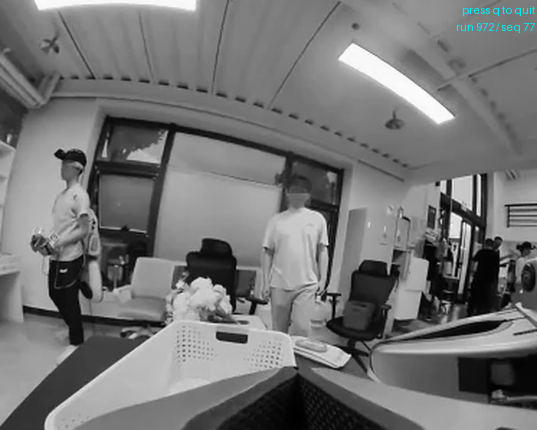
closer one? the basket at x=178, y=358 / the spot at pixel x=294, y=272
the basket at x=178, y=358
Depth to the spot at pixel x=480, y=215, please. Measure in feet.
13.2 feet
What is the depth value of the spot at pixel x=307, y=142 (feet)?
9.7 feet
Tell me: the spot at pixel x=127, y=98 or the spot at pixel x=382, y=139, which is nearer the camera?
the spot at pixel x=127, y=98
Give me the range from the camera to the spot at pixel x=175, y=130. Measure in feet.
9.4 feet
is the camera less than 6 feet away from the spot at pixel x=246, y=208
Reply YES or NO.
NO
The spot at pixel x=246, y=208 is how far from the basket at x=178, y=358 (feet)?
8.8 feet
